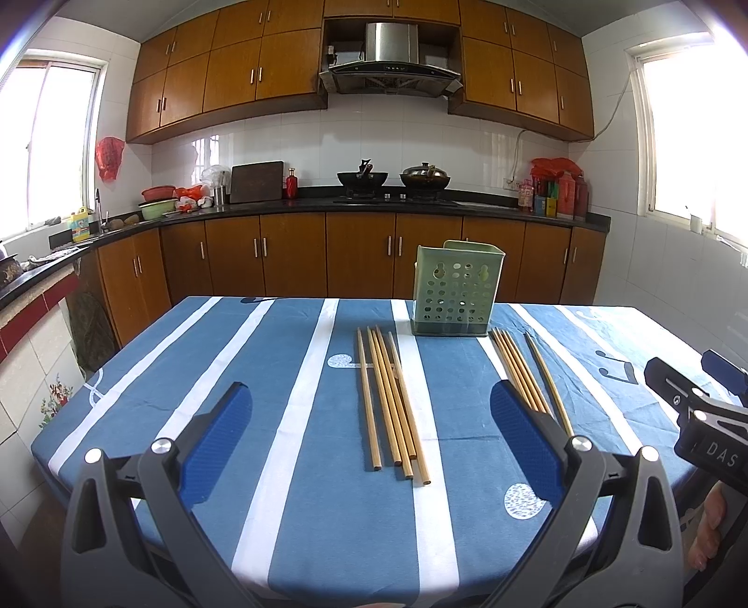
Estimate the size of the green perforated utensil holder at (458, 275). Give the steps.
Physical span ≈ 15.8 cm
Edges: (453, 336), (462, 241)
Apparent span = sqrt((462 - 453)^2 + (336 - 241)^2) = 95 px
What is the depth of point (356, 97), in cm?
171.0
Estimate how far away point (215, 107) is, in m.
1.363
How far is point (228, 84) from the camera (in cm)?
129.8
